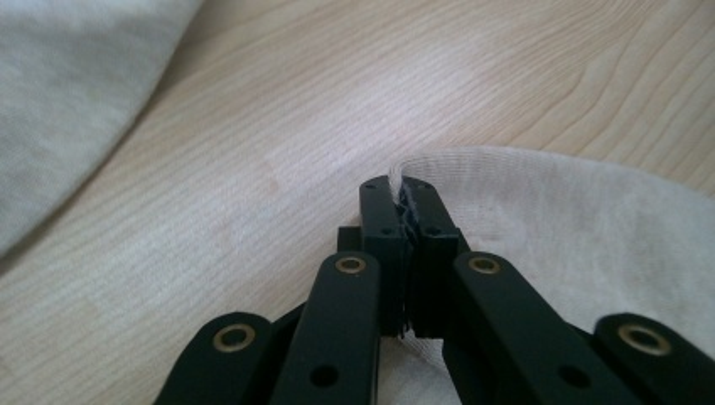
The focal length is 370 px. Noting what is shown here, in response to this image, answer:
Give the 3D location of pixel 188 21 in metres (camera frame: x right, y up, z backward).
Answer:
(-0.052, 0.056, -0.112)

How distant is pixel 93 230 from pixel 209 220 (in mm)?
32

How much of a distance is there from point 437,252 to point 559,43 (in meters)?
0.119

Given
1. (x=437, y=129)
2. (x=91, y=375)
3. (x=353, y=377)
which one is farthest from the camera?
(x=437, y=129)

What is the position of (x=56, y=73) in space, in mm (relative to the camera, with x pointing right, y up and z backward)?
(-93, 40, -112)

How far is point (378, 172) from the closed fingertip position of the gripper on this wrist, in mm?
18

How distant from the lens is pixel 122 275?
3.98 inches

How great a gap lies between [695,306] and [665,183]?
49 millimetres

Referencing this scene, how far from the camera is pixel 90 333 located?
9.6cm

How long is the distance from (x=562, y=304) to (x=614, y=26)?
0.409 feet

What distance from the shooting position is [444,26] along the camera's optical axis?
0.139 metres

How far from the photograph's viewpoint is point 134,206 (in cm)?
10.6

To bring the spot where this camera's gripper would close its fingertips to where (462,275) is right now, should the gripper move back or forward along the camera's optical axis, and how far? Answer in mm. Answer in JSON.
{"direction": "back", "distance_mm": 43}

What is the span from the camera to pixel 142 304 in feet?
0.328

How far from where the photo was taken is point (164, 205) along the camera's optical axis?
4.23 inches

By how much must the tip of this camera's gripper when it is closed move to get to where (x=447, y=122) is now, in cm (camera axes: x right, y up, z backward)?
(2.2, 3.5, -1.6)

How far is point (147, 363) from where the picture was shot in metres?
0.097

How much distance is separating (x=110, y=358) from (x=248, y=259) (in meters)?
0.043

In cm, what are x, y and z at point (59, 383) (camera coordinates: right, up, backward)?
(-7.6, -4.7, -9.3)

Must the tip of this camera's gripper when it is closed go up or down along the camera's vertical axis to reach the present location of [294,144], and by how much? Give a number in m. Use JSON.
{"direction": "up", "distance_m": 0.025}

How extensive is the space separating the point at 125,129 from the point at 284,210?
0.055 meters

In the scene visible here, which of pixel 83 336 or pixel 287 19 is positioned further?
pixel 287 19

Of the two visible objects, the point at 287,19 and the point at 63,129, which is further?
the point at 287,19

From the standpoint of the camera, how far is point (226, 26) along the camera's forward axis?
0.411ft

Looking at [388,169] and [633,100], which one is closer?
[388,169]

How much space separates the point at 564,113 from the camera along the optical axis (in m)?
0.136

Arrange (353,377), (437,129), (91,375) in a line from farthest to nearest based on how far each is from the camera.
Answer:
(437,129) > (91,375) > (353,377)
